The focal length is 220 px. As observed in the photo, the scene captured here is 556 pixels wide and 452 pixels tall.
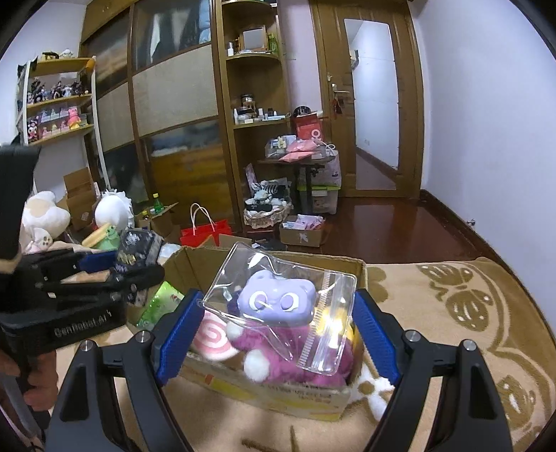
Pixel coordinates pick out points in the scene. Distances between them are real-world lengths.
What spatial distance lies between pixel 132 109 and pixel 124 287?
1606mm

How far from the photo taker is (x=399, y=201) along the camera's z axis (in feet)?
5.832

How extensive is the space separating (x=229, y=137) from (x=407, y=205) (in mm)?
1552

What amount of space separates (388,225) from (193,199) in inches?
54.83

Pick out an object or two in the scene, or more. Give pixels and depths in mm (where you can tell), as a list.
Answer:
- clear pouch (279,306)
- cardboard box (279,395): 137 mm
- pink plush (297,363)

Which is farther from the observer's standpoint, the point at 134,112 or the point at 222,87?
the point at 134,112

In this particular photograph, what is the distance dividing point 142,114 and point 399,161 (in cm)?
205.2

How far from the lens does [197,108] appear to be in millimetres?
1112

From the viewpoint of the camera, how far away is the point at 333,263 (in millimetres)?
233

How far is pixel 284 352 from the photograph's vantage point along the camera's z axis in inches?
4.23

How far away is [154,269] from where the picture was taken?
0.151 meters

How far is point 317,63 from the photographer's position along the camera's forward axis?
1.381m

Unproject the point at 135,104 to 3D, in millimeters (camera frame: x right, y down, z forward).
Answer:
(-981, -850, 1106)

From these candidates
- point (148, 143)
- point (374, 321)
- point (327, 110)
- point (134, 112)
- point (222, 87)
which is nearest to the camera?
point (374, 321)

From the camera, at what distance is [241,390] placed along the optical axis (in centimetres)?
15.9

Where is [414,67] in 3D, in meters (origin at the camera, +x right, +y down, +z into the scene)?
(1.169, -1.377, 1.231)

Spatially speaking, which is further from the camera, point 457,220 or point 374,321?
point 457,220

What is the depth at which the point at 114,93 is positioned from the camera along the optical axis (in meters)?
1.074
